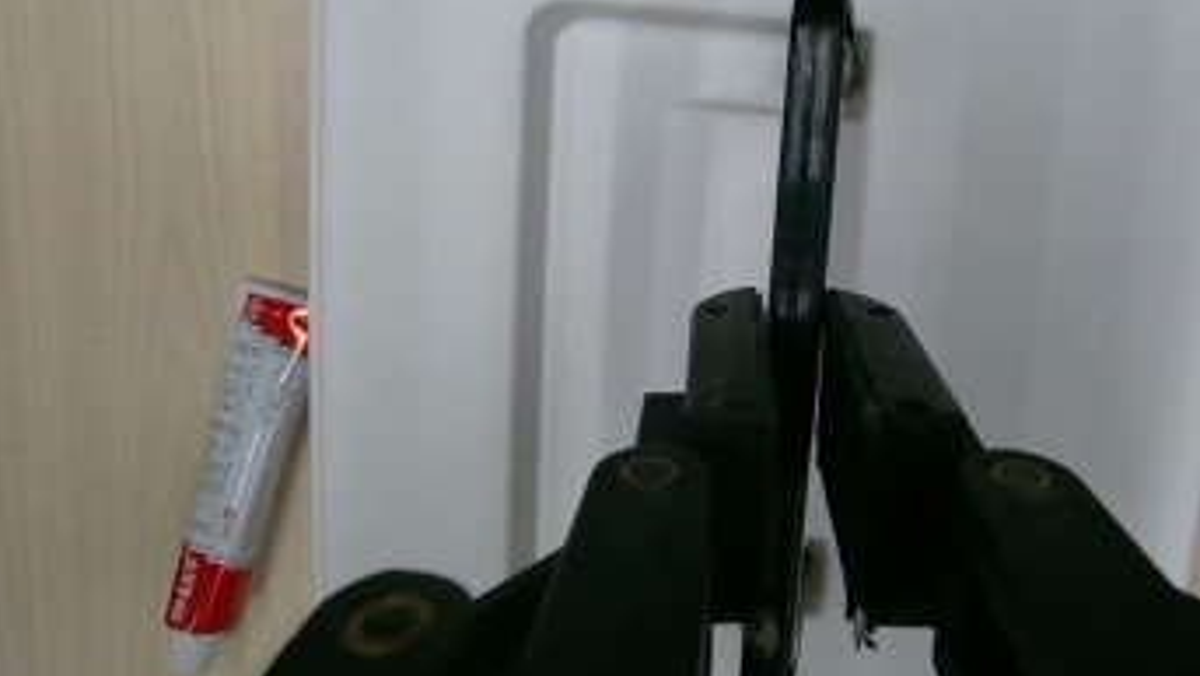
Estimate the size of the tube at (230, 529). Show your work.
True span ≈ 13.3 cm
Edge pixels: (200, 666), (286, 287)
Span in the image = √((286 - 200)² + (666 - 287)²) = 389 px
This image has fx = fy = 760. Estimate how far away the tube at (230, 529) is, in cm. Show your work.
Depth = focal length · true span / span in the image = 760 · 13.3 / 389 = 26.0 cm
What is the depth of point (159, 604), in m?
0.269
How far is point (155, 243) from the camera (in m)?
0.253
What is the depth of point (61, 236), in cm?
24.8
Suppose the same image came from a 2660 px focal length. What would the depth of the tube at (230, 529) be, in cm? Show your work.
Depth = focal length · true span / span in the image = 2660 · 13.3 / 389 = 90.9 cm
